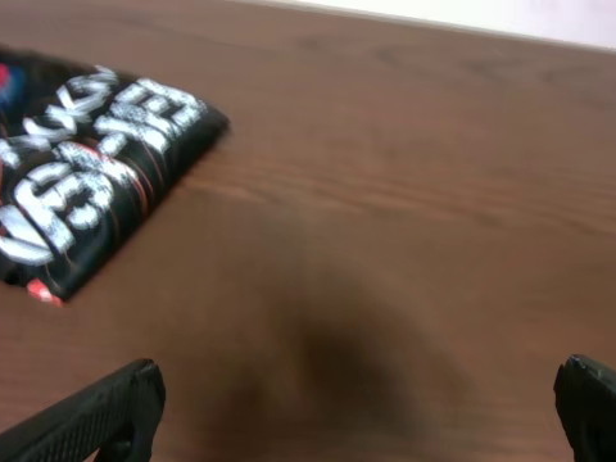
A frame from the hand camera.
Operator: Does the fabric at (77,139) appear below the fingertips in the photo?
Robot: No.
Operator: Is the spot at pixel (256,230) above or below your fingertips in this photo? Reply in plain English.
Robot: The spot at pixel (256,230) appears above the fingertips in the photo.
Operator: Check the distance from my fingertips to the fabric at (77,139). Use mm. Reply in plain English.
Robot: Close to 277 millimetres.
